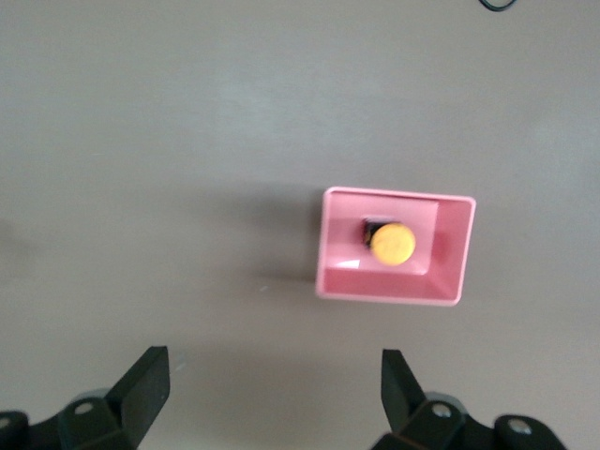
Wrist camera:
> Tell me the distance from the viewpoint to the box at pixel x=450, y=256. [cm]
38.4cm
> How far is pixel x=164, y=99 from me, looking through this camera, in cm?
38.8cm
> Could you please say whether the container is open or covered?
The container is open at the top, with no lid on it.
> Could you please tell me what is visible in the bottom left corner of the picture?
It is a black gripper finger, with round fasteners visible on it.
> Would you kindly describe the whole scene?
A pink rectangular container sits on a plain grey surface, with a round yellow item and something dark inside it. Two black gripper fingers reach in from the bottom edge, and part of a dark curved object shows at the top edge.
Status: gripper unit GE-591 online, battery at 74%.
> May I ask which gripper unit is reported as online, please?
Gripper unit GE-591.
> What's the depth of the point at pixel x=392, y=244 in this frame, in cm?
34.2cm
